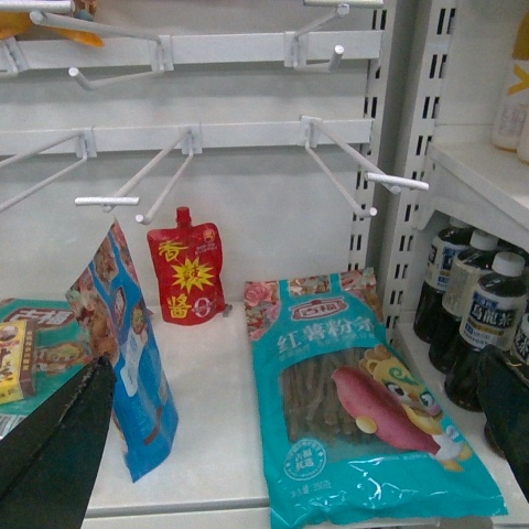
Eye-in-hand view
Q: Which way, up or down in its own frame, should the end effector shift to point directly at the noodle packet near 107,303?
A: Down.
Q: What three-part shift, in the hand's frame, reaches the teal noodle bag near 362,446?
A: 9.5 centimetres to the right / 27.8 centimetres down / 19.4 centimetres forward.
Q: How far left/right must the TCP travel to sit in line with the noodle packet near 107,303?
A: 13.0 centimetres to the left.
